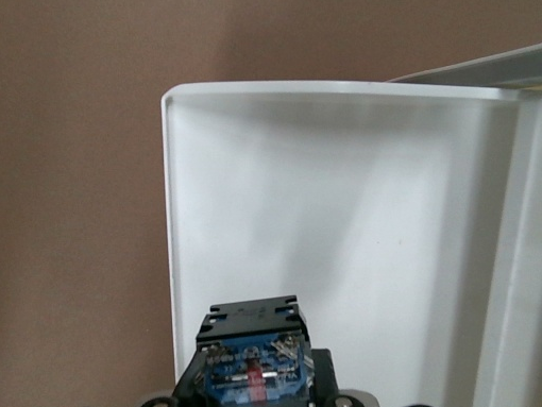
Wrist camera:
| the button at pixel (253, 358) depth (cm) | 12.3 |
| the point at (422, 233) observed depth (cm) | 24.9 |
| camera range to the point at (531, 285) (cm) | 19.7 |
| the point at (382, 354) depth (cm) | 26.5 |
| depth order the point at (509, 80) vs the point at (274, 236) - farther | point at (274, 236) |
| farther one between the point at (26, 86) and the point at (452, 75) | point at (26, 86) |
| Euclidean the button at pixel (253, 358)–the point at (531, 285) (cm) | 15.5 |
